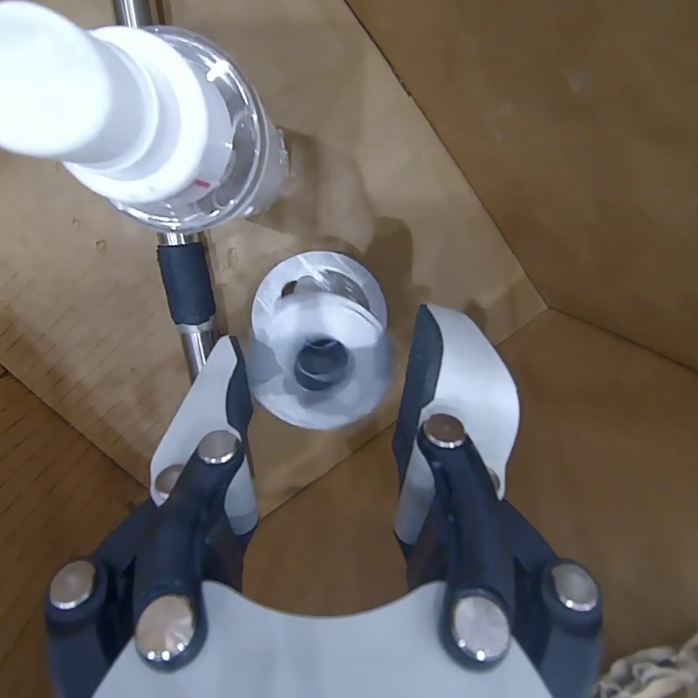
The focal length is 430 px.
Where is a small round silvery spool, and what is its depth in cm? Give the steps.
Position in the image: (321, 370)
Edges: (319, 251), (319, 428)
Apparent span = 428 - 251 = 177 px
Physical span ≈ 6.5 cm
Depth = focal length * physical span / apparent span = 430 * 6.5 / 177 = 15.8 cm
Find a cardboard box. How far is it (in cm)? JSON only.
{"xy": [583, 122], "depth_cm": 9.1}
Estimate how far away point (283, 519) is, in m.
0.220
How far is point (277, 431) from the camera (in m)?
0.216
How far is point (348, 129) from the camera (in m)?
0.176
